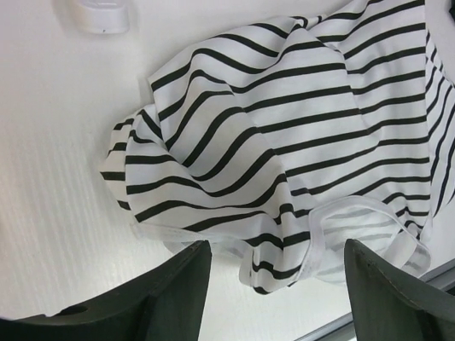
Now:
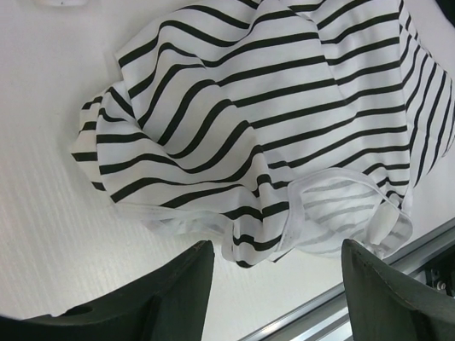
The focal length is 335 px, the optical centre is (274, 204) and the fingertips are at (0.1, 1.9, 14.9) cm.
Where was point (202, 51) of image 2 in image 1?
[232, 78]
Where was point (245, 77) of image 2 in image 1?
[271, 104]
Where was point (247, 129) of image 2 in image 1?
[272, 157]
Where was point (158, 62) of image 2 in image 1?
[189, 88]
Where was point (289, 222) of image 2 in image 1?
[310, 252]
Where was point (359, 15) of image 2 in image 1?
[386, 48]
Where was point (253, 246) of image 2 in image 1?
[272, 273]
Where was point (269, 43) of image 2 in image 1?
[296, 73]
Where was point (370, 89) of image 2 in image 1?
[393, 119]
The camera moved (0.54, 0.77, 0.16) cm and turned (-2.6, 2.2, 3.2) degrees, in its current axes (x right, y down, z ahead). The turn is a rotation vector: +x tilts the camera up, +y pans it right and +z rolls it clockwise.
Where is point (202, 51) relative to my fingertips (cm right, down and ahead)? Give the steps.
Match in image 1: (232, 78)
Lens distortion: small
Corrected for the turn = (232, 78) rotated by (2.6, -2.2, -3.2) degrees = (210, 63)
Disparity in y = 63 - 51 = 12 px
Pixels from centre = 63 - 204 = -141 px
Depth = (focal length × move down - pixels from centre × move ahead) / disparity = (335 × 0.77 - (-141) × 0.16) / 12 = (257.95 - (-22.56)) / 12 = 280.51 / 12 = 23.4 cm
Right of the camera = (x - centre x) × depth / focal length = (202 - 274) × 23.4 / 335 = -5.0 cm
Down from the camera = (y - centre y) × depth / focal length = (51 - 204) × 23.4 / 335 = -10.7 cm
Offset = (right, down, depth) - fingertips = (-5.0, -10.7, 23.4) - (0.1, 1.9, 14.9) = (-5.1, -12.6, 8.5) cm
If I closed now, would that point be between the fingertips? no
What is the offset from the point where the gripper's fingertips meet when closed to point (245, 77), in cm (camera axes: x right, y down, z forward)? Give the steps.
Match in image 1: (271, 104)
Lens distortion: small
Corrected for the turn = (271, 104) rotated by (2.6, -2.2, -3.2) degrees = (252, 88)
Disparity in y = 88 - 77 = 11 px
Pixels from centre = 88 - 204 = -116 px
Depth = (focal length × move down - pixels from centre × move ahead) / disparity = (335 × 0.77 - (-116) × 0.16) / 11 = (257.95 - (-18.56)) / 11 = 276.51 / 11 = 25.1 cm
Right of the camera = (x - centre x) × depth / focal length = (245 - 274) × 25.1 / 335 = -2.2 cm
Down from the camera = (y - centre y) × depth / focal length = (77 - 204) × 25.1 / 335 = -9.5 cm
Offset = (right, down, depth) - fingertips = (-2.2, -9.5, 25.1) - (0.1, 1.9, 14.9) = (-2.3, -11.4, 10.2) cm
If I closed now, would that point be between the fingertips? no
